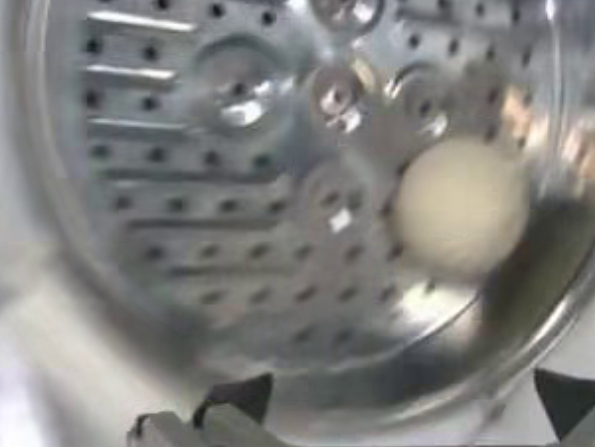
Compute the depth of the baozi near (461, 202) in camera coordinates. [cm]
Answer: 33.3cm.
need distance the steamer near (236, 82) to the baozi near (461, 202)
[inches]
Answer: 5.0in.
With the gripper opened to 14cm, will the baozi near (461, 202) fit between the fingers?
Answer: Yes.
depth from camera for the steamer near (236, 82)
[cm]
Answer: 31.4cm.
